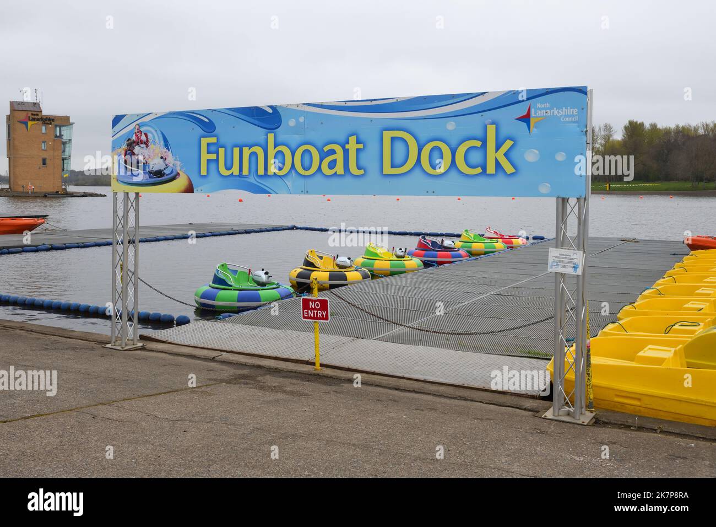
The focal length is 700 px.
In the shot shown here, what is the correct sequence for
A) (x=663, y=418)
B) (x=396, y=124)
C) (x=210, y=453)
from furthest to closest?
(x=396, y=124) > (x=663, y=418) > (x=210, y=453)

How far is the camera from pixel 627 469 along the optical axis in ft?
21.0

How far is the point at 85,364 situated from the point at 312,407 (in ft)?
13.2

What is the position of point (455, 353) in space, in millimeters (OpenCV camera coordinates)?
(1608, 1482, 11531)

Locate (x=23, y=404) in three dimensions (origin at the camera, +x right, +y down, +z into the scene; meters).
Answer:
(-3.77, 1.59, 7.91)

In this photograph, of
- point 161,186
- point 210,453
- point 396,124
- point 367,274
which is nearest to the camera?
point 210,453

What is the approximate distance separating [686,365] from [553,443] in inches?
97.2

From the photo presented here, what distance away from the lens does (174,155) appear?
11.5 m

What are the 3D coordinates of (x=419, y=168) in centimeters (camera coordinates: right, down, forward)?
(84, -130, 962)

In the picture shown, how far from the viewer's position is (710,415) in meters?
7.72

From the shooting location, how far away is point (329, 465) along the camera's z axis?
6270mm

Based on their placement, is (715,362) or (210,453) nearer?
(210,453)

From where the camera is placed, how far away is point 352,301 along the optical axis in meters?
17.3

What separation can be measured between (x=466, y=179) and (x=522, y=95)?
4.28 ft

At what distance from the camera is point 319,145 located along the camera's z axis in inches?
406

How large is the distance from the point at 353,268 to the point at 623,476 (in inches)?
730

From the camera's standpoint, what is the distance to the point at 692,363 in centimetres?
844

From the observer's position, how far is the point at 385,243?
49312mm

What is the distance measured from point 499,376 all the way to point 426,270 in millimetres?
13737

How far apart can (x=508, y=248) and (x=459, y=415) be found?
2928 centimetres

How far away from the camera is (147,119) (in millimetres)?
11859

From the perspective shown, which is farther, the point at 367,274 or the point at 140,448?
the point at 367,274

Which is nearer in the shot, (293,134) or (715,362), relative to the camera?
(715,362)
